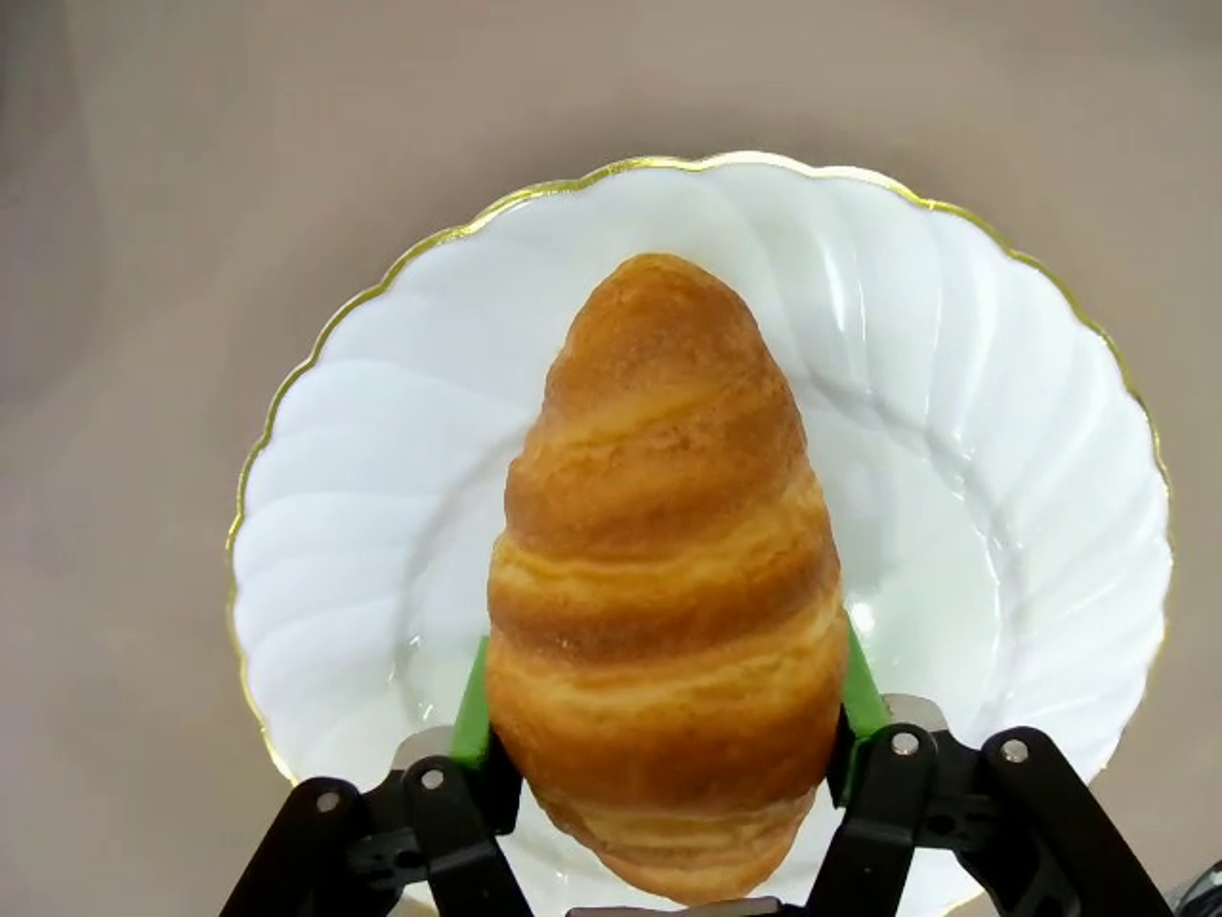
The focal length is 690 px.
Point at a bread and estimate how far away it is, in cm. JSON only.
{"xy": [659, 575], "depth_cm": 9.5}
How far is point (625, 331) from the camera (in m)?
0.094
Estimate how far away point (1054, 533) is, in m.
0.126
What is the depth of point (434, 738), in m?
0.112
